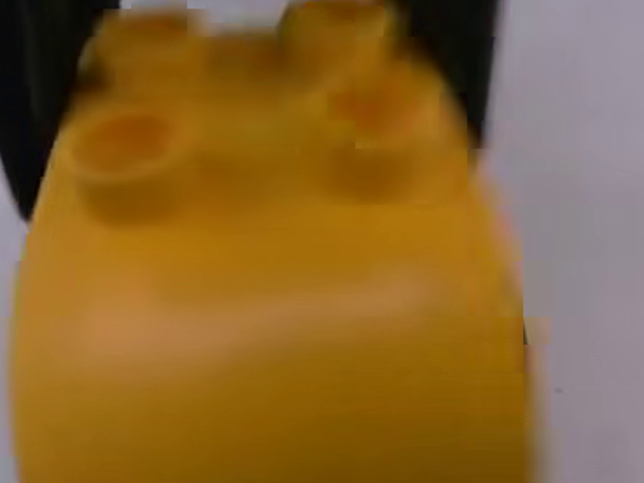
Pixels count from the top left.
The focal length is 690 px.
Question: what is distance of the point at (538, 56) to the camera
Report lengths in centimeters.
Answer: 19.7

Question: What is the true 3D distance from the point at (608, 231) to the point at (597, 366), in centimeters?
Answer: 3.7

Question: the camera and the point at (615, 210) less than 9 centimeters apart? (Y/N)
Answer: N

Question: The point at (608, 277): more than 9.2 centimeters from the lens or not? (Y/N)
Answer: Y

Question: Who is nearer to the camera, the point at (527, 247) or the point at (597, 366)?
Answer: point at (597, 366)

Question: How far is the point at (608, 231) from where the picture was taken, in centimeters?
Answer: 14.5

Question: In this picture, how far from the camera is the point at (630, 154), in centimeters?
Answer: 16.3

